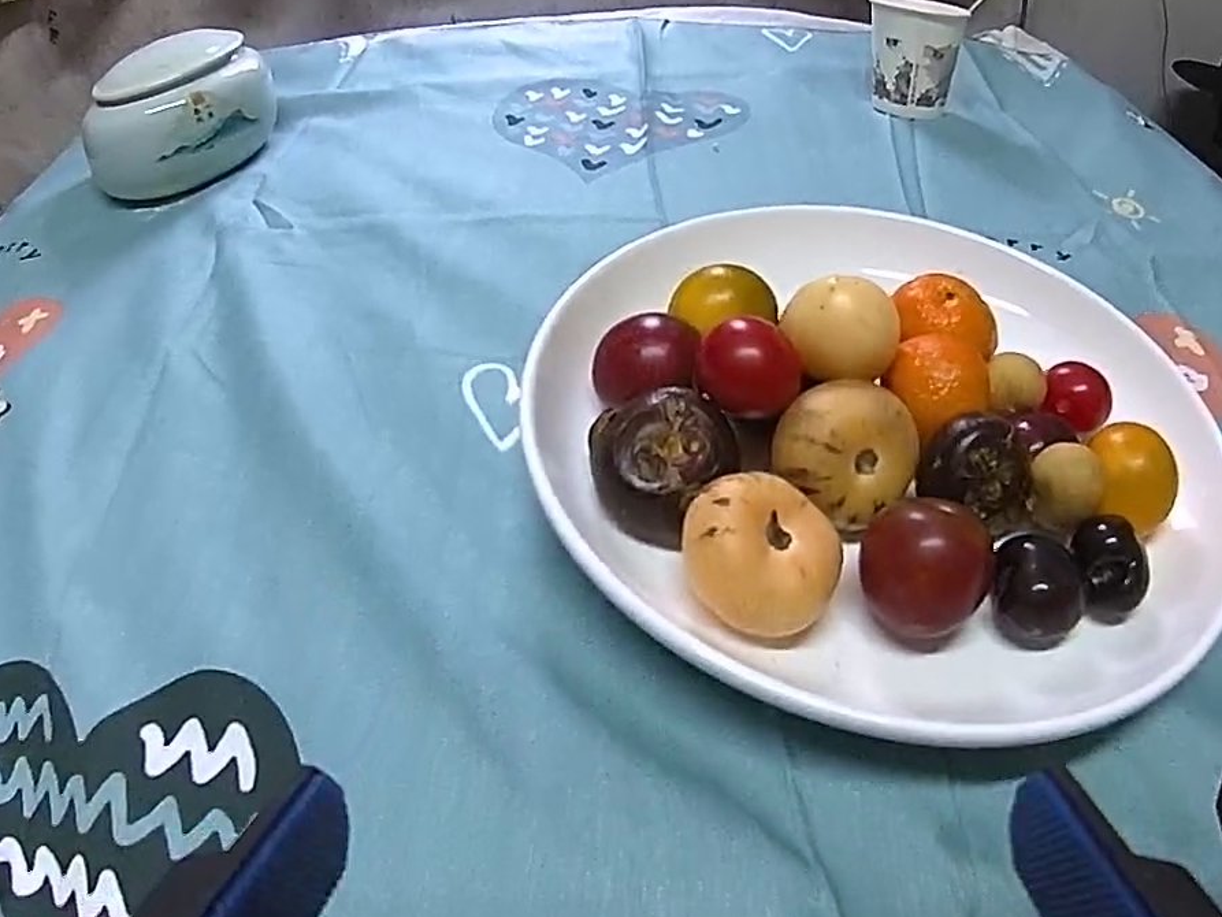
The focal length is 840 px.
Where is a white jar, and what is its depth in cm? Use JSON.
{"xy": [178, 112], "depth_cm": 39.6}
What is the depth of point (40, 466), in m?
0.278
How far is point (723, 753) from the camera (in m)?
0.222
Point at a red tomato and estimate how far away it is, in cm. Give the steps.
Location: (747, 366)
Endpoints: (697, 366), (801, 366)
Span in pixels = 801 - 697 = 104 px
Actual span ≈ 3.2 cm
Distance from the camera = focal length · actual span / span in pixels = 840 · 3.2 / 104 = 25.8 cm
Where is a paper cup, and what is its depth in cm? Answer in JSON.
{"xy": [916, 32], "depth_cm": 47.7}
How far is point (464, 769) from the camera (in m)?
0.215
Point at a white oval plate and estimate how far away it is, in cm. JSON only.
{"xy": [968, 693], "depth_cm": 22.7}
